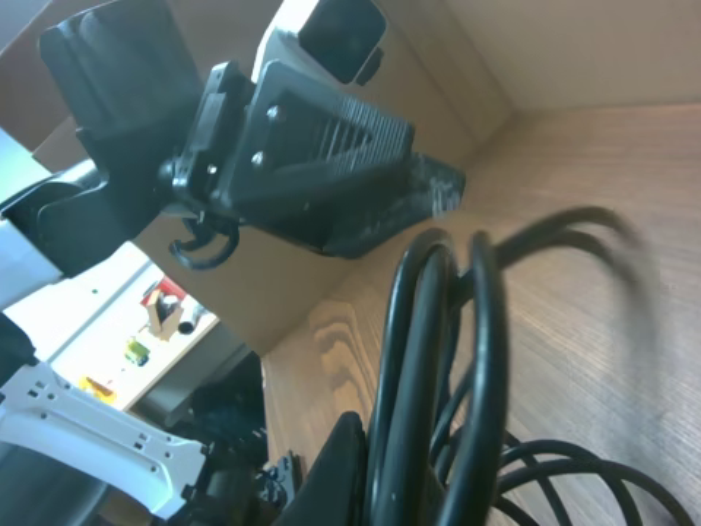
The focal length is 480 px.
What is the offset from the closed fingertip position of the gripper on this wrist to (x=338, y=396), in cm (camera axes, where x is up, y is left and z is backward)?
(-17.0, 2.2, -63.4)

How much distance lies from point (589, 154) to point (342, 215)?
2.007 feet

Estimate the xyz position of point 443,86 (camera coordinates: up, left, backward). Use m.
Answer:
(0.361, -0.192, -0.959)

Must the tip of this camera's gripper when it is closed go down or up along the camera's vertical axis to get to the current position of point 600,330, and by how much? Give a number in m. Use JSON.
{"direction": "down", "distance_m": 0.034}

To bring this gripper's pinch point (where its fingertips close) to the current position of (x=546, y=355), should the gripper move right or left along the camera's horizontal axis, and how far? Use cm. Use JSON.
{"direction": "right", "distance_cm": 20.4}

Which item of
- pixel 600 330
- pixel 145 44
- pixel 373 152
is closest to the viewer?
pixel 373 152

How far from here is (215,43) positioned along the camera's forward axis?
2.837 feet

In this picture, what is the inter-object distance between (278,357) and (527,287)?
0.581 meters

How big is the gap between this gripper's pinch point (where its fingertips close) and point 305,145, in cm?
12.9

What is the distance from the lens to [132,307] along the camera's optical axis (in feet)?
8.220

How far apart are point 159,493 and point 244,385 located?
1980 millimetres

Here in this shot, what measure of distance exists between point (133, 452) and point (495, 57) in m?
0.885

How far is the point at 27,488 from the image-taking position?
7.495 ft

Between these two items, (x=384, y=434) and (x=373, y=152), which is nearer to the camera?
(x=384, y=434)

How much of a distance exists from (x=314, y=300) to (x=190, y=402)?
1.631 metres

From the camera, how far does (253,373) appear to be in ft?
7.866

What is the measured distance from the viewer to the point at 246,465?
1.775ft

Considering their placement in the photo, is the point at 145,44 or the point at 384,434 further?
the point at 145,44

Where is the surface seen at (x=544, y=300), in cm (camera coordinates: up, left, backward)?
(-4.4, -23.1, -55.1)

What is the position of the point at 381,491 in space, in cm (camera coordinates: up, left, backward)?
(-3.1, -0.4, -6.4)

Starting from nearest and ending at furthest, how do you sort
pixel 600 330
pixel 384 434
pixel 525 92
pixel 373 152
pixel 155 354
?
pixel 384 434, pixel 373 152, pixel 600 330, pixel 525 92, pixel 155 354

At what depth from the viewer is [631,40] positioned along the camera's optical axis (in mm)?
614

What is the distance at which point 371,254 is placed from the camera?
3.397 ft

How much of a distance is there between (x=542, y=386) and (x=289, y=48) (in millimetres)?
395

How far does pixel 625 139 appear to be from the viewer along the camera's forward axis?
65.5cm

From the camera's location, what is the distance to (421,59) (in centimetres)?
93.4
